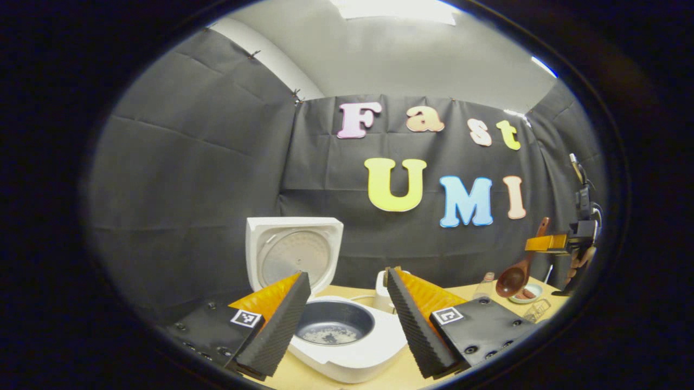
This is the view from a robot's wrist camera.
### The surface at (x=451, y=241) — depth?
0.784 m

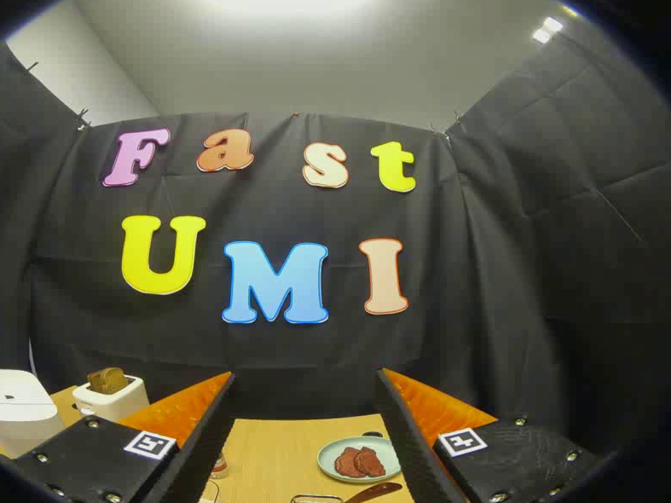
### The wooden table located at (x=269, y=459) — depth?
0.456 m

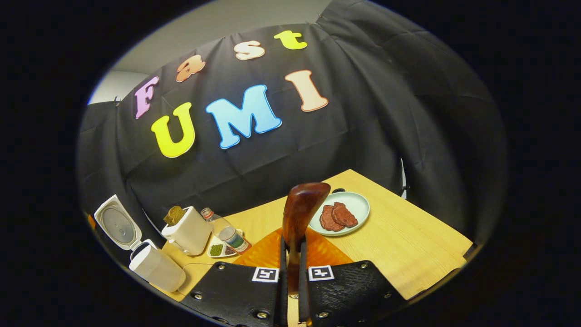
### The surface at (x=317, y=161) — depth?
0.815 m

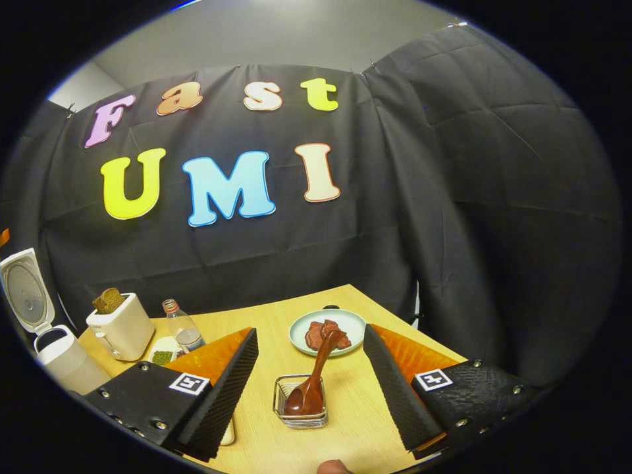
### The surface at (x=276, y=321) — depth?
0.611 m

